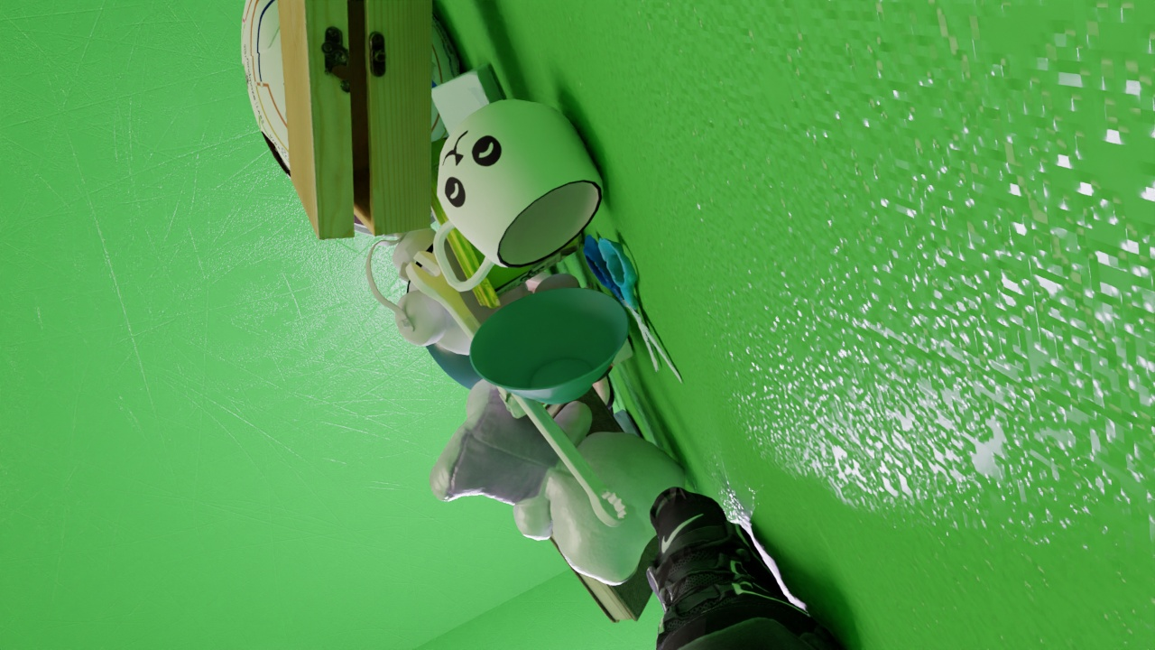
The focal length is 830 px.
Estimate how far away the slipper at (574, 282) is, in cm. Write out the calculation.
Edges: (531, 279), (612, 400)
Physical size across the view ≈ 16.3 cm
Apparent size = √((612 - 531)² + (400 - 279)²) = 146 px
Depth = focal length · physical size / apparent size = 830 · 16.3 / 146 = 92.7 cm
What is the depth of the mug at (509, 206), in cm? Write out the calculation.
Edges: (517, 99), (517, 267)
Physical size across the view ≈ 9.9 cm
Apparent size = 267 - 99 = 168 px
Depth = focal length · physical size / apparent size = 830 · 9.9 / 168 = 48.9 cm
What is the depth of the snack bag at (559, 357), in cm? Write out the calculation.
Edges: (485, 324), (629, 324)
Physical size across the view ≈ 12.3 cm
Apparent size = 629 - 485 = 144 px
Depth = focal length · physical size / apparent size = 830 · 12.3 / 144 = 70.9 cm
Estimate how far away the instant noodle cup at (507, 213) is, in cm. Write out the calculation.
Edges: (469, 120), (468, 291)
Physical size across the view ≈ 13.8 cm
Apparent size = √((469 - 468)² + (291 - 120)²) = 171 px
Depth = focal length · physical size / apparent size = 830 · 13.8 / 171 = 67.0 cm
